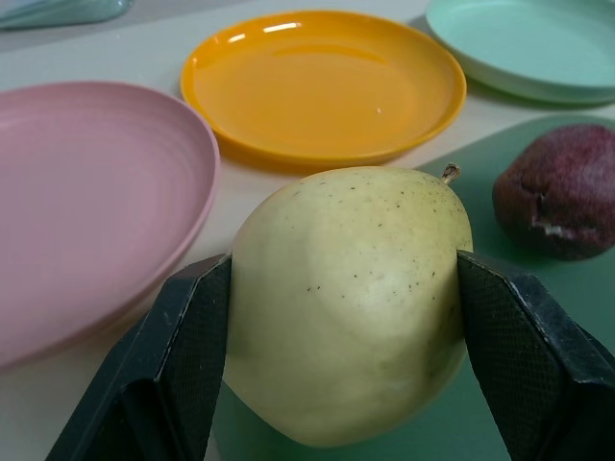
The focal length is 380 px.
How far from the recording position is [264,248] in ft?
0.317

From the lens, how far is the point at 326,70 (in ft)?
0.998

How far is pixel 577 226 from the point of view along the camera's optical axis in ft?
0.487

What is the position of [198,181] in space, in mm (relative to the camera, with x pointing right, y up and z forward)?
(-60, 27, 209)

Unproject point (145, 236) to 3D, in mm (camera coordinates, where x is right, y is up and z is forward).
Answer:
(-80, -2, 188)

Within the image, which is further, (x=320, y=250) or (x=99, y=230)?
(x=99, y=230)

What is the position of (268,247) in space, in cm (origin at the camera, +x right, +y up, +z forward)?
(-1.0, -0.4, 9.6)

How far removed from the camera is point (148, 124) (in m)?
0.242

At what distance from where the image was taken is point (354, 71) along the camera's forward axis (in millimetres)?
304

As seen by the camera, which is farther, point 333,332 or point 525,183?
point 525,183

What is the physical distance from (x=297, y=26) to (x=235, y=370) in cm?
31.7

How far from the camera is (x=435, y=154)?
0.777 feet

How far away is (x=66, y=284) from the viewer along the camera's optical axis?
0.554 ft

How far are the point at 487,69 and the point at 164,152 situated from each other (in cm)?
23.2

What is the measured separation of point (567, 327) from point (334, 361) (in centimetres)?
4.4

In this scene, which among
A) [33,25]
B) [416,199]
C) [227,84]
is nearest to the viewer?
[416,199]

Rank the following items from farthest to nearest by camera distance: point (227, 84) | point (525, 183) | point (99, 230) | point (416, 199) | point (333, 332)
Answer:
point (227, 84), point (99, 230), point (525, 183), point (416, 199), point (333, 332)

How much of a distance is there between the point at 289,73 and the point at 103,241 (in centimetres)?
19.3

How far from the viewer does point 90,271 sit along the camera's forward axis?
17.5 cm

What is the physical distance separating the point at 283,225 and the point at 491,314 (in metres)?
0.052

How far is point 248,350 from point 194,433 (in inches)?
0.97

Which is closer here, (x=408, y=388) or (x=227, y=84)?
(x=408, y=388)

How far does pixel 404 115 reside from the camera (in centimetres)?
26.2
